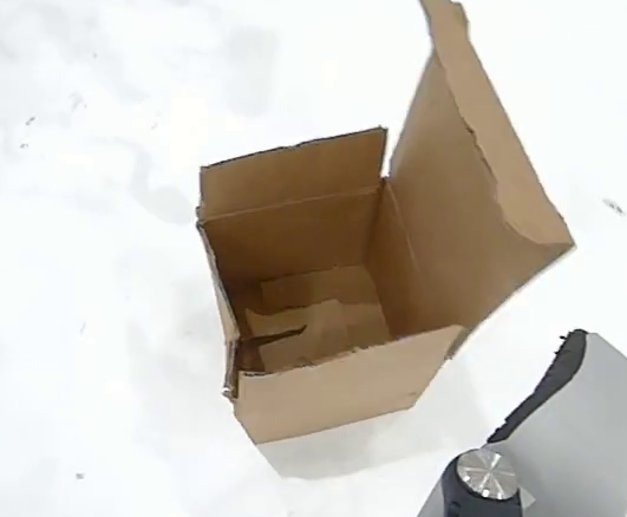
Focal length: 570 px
The estimated depth of point (6, 279) from the camera is 316 mm.
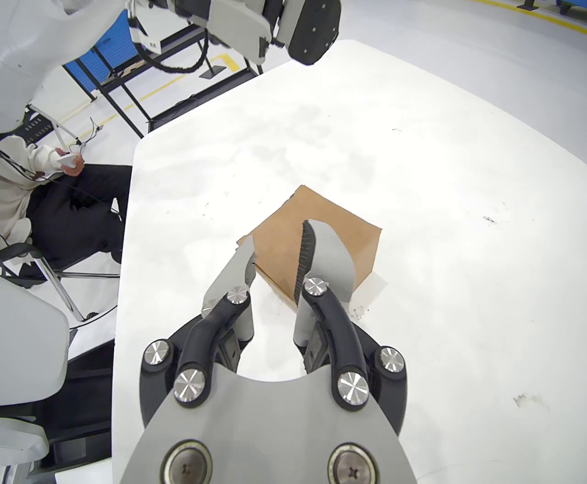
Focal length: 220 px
The estimated depth of point (207, 345) from the camera is 68 mm.
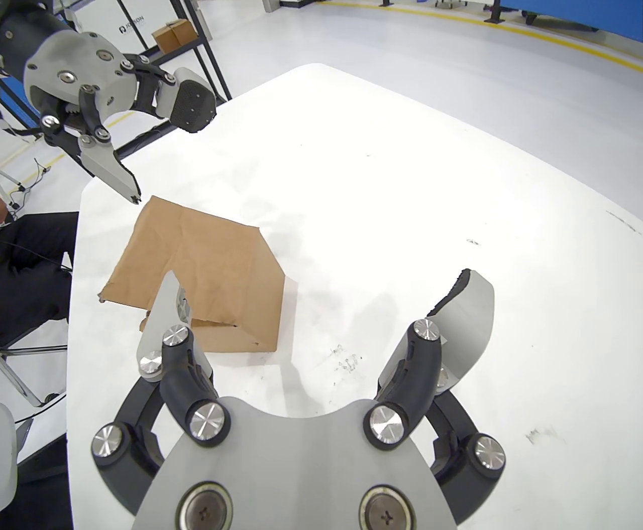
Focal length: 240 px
The estimated depth of point (413, 54) from the camera is 1918 mm.
